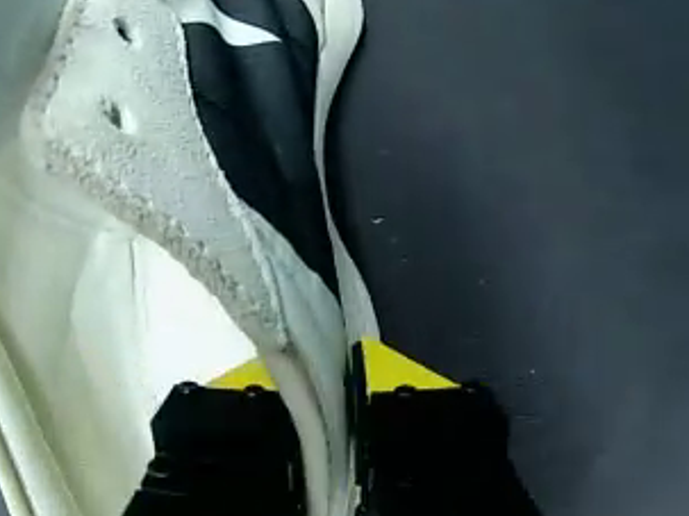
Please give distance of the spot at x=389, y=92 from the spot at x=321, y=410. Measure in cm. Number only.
10.1

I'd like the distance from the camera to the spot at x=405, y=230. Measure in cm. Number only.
15.0

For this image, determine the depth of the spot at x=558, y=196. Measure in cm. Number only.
14.4

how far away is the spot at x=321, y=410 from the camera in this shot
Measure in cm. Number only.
9.3

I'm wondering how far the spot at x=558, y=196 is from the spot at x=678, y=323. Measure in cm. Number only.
7.0

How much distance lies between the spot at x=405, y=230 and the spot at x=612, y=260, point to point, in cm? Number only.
7.2

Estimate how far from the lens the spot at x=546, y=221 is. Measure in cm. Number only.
14.5

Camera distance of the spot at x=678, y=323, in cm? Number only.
14.3

